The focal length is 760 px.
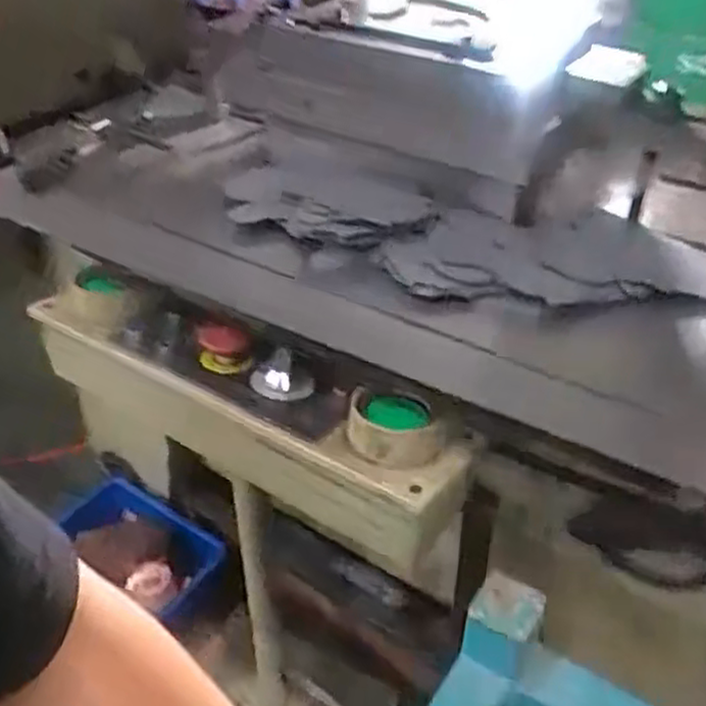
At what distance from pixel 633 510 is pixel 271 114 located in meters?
0.729

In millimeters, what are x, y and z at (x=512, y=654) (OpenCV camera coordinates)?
(105, 199, 500)

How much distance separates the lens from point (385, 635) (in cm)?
130.2

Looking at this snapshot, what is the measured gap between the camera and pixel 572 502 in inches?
32.52

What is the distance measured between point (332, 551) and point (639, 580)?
25.48 inches

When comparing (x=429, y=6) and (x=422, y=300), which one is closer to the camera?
(x=422, y=300)

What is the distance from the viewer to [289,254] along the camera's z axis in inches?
35.45

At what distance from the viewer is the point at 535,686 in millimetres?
499

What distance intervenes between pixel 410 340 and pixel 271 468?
0.202 metres

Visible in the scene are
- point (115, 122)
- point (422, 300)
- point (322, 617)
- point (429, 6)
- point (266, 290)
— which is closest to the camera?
point (422, 300)

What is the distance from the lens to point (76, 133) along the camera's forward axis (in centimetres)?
111.3

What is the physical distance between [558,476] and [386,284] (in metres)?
0.280

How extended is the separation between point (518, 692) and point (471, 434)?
11.87 inches

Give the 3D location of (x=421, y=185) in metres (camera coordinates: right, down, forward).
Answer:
(0.089, -0.217, 0.980)

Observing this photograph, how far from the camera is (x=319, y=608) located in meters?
1.318

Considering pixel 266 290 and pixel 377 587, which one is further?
pixel 377 587

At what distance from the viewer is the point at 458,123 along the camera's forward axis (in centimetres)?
94.9

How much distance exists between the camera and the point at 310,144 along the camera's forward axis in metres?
1.026

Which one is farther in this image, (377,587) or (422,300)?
(377,587)

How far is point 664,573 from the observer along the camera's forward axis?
0.832 m

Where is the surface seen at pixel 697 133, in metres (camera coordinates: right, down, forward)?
(0.408, -0.261, 0.900)

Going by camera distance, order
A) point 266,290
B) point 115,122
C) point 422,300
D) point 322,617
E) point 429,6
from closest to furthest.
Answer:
point 422,300
point 266,290
point 429,6
point 115,122
point 322,617

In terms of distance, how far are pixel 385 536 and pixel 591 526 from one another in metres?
0.254
